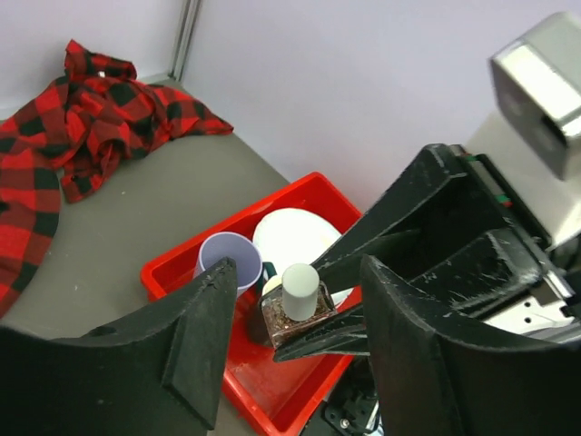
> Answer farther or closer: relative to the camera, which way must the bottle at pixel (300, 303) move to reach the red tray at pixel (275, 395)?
farther
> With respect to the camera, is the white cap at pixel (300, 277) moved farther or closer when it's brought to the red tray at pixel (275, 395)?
farther
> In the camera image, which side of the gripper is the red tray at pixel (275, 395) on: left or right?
left
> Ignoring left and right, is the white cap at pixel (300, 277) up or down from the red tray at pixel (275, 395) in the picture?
up
